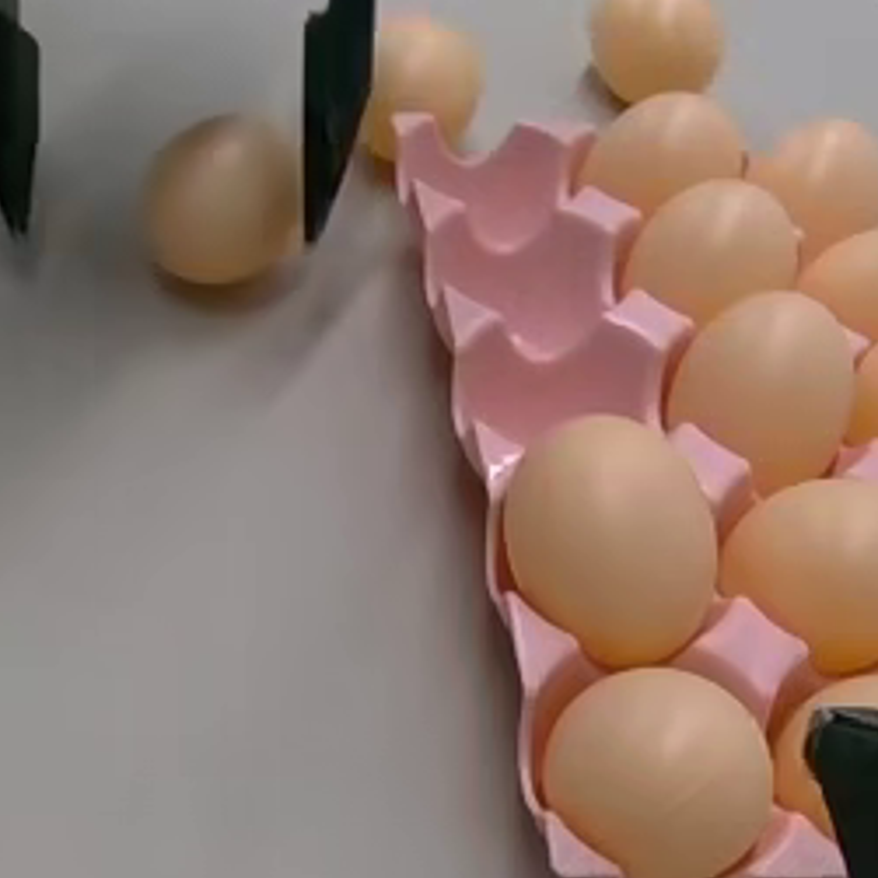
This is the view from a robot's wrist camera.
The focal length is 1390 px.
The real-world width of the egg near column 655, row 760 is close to 3.9 centimetres.
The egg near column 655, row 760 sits 23.2 centimetres from the camera.
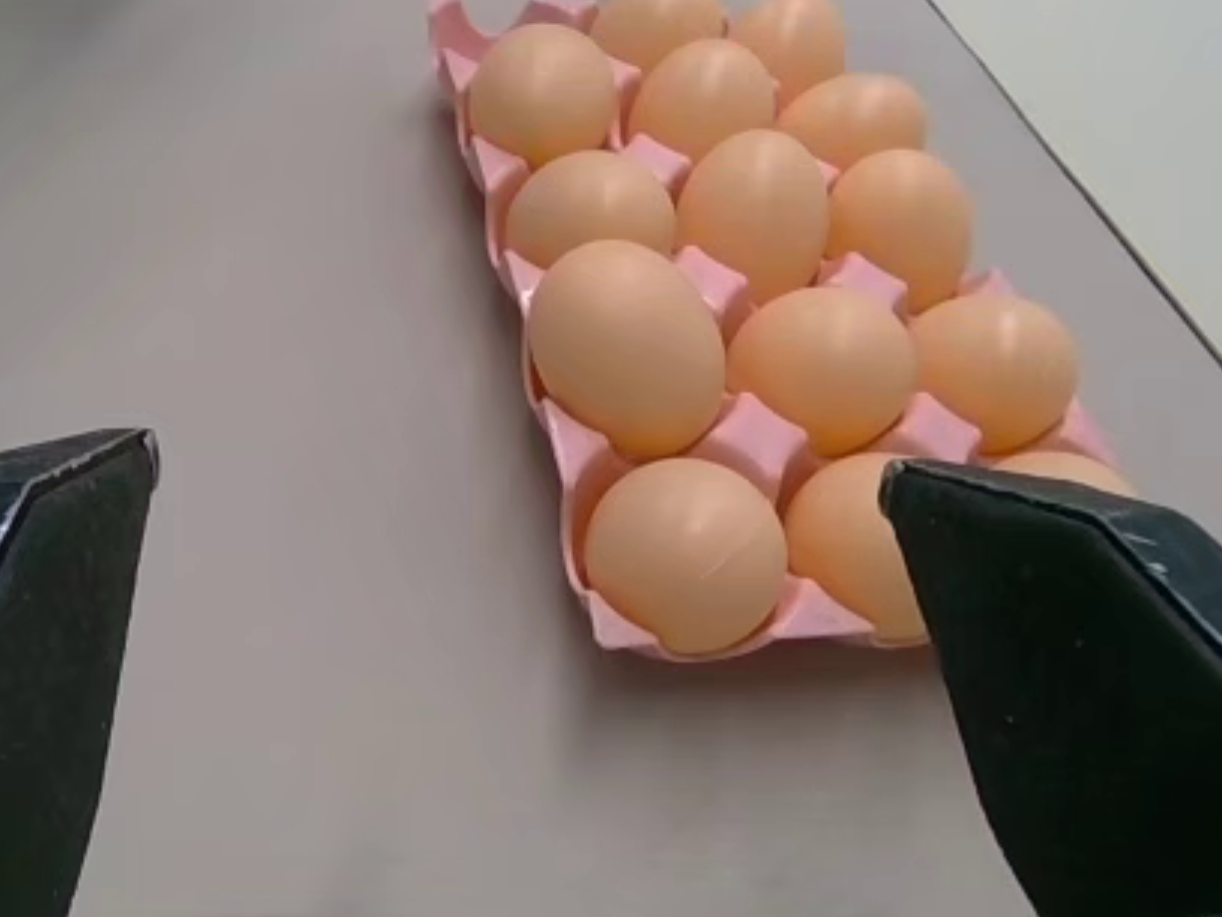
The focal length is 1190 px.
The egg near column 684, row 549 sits 22.5 centimetres from the camera.
